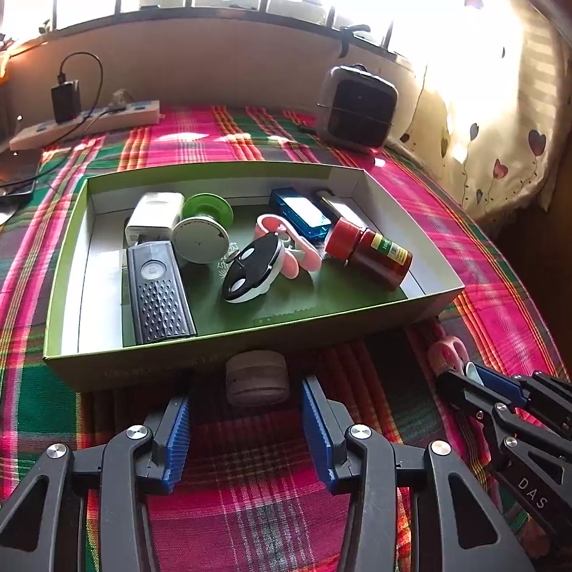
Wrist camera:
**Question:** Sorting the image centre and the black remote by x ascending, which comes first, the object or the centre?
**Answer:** the object

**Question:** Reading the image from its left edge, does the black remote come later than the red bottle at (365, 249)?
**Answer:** no

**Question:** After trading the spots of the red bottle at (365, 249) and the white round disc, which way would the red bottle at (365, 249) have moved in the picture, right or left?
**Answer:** left

